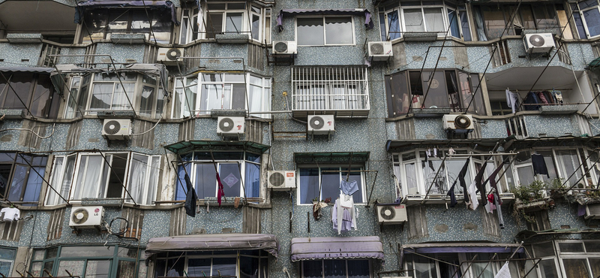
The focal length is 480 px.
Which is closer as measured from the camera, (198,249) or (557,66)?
(198,249)

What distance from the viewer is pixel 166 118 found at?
16.8 metres

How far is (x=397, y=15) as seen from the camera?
61.6ft

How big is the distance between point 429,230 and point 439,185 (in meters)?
1.56

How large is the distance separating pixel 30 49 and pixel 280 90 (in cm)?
919

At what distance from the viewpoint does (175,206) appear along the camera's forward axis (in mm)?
15031

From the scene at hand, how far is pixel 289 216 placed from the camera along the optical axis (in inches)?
599

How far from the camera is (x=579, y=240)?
14094 mm

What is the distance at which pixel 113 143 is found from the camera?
15836 millimetres

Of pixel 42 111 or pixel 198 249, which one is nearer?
pixel 198 249

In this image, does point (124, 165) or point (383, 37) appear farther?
point (383, 37)

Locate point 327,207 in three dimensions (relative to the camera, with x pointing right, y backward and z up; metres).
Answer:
(0.87, -15.31, -2.18)

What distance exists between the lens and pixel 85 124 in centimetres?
1599

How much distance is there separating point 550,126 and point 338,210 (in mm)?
7802

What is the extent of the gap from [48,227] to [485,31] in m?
16.8

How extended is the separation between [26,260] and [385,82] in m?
12.9

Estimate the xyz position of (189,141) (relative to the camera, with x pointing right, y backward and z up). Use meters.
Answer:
(-3.51, -15.32, -0.08)

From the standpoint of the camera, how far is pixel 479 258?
1470cm

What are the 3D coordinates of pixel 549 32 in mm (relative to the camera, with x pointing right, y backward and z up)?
(8977, -17375, 3820)

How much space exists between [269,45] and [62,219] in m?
9.20

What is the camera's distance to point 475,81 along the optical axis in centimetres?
1748
